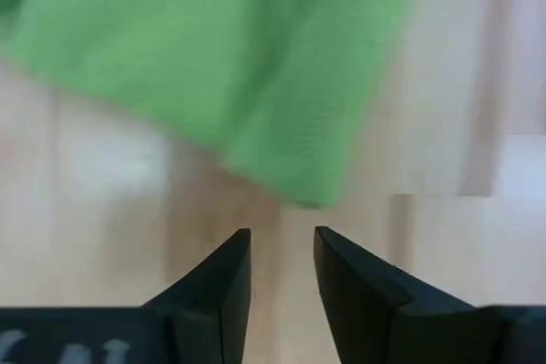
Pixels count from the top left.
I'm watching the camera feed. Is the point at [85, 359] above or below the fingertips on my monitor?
below
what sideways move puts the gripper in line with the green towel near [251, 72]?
left 0.010 m
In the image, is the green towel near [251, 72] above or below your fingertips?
above
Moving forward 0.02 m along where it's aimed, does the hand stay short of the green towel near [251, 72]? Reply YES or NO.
YES
